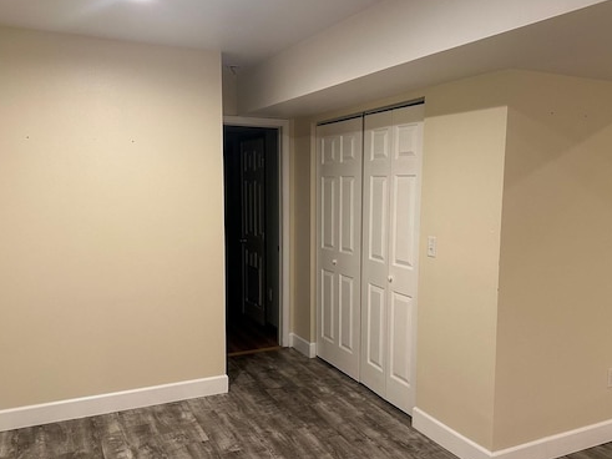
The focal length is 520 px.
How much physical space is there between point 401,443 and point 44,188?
2.68 m

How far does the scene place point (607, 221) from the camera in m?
2.93

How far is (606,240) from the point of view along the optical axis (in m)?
2.94

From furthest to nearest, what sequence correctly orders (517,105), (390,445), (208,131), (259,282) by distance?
1. (259,282)
2. (208,131)
3. (390,445)
4. (517,105)

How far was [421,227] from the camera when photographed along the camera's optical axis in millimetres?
3162

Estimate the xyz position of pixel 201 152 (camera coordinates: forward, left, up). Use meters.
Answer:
(3.65, 0.73, 0.53)

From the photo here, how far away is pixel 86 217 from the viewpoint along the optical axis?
336cm

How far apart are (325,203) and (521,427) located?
90.2 inches

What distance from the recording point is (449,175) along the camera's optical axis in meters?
2.92

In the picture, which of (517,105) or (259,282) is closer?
(517,105)

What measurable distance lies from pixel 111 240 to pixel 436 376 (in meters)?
2.24

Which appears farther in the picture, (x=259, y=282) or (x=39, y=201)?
(x=259, y=282)

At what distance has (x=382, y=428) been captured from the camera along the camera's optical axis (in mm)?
3261

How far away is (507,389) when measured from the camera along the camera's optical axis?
2.70 metres

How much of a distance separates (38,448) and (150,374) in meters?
0.81

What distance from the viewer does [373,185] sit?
12.2 feet

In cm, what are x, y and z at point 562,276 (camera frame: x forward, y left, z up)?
(281, -141, -26)

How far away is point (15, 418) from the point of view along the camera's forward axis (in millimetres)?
3257

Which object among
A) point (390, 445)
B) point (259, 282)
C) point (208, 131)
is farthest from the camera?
point (259, 282)

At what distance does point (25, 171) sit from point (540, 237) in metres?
3.01

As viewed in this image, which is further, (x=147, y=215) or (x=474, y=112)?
(x=147, y=215)

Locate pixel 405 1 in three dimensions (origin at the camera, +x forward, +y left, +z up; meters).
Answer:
(2.46, -0.47, 1.07)

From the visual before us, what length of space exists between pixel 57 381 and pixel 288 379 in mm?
1651
